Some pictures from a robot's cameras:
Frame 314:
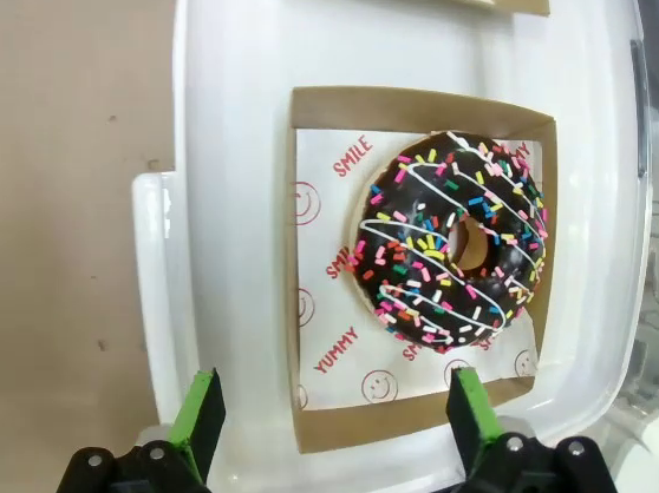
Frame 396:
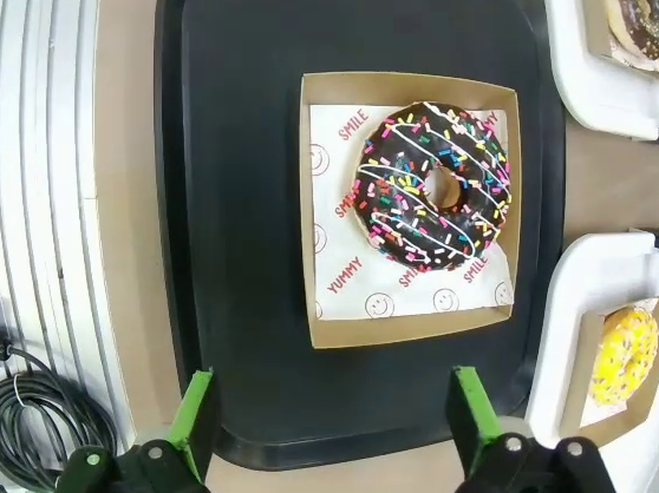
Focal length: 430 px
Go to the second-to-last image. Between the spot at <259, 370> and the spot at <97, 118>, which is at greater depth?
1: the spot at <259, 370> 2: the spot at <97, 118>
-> 1
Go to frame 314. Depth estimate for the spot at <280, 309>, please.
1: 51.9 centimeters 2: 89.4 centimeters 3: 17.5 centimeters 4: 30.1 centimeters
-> 3
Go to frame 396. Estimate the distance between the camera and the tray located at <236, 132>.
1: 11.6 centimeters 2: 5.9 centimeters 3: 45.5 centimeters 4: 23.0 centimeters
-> 4
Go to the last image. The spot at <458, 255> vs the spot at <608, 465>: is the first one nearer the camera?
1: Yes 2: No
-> 1
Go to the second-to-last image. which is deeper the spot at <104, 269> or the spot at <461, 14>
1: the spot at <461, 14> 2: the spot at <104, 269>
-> 1
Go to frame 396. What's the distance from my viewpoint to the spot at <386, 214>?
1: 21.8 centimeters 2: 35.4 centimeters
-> 1
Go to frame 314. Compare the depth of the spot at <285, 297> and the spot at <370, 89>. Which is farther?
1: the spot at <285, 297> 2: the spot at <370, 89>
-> 1
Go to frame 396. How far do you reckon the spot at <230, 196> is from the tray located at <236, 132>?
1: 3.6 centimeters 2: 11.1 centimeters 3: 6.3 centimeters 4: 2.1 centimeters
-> 1
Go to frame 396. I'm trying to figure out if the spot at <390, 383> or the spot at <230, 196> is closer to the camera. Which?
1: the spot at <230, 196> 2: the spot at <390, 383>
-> 1
